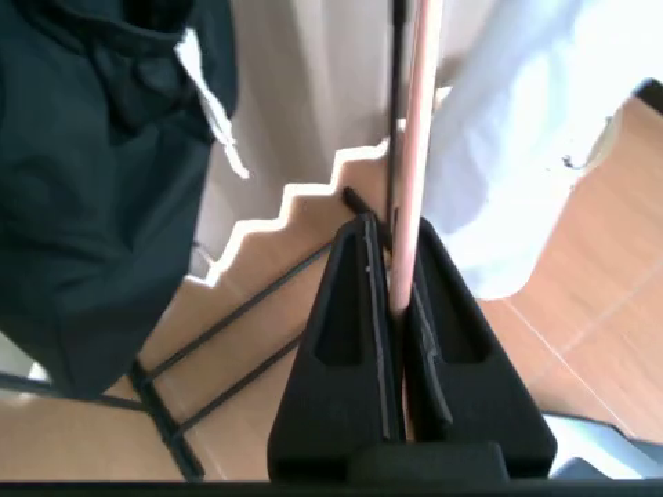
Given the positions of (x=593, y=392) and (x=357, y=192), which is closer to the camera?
(x=593, y=392)

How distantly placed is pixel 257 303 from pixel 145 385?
0.373 metres

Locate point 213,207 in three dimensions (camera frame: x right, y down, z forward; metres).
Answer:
(-0.303, -0.106, 1.182)

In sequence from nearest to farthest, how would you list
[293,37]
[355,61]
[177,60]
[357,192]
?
[177,60]
[293,37]
[355,61]
[357,192]

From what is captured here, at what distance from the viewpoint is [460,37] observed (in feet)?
4.207

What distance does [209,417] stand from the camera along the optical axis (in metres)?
1.199

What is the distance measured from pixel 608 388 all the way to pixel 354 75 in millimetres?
1022

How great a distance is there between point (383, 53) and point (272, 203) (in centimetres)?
52.3

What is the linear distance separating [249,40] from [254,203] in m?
0.497

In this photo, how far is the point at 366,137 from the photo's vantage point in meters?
1.420

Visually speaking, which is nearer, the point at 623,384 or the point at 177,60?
the point at 177,60

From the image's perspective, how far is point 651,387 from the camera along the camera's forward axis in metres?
1.082

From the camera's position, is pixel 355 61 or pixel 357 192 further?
pixel 357 192

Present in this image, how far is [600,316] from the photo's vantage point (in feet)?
3.849

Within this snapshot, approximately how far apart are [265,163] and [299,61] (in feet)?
1.048

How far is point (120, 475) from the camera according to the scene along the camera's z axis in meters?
1.148

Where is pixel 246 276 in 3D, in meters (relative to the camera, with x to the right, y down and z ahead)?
(-0.249, 0.083, 1.355)

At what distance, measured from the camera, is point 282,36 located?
2.944ft

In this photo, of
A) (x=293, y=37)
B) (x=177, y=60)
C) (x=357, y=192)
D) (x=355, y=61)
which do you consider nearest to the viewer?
(x=177, y=60)

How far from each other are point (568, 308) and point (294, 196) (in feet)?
2.825

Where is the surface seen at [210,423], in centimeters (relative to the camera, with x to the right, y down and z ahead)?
(-31.4, 45.6, 119.1)

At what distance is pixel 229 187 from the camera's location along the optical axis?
1176 millimetres

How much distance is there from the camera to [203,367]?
126.4 cm
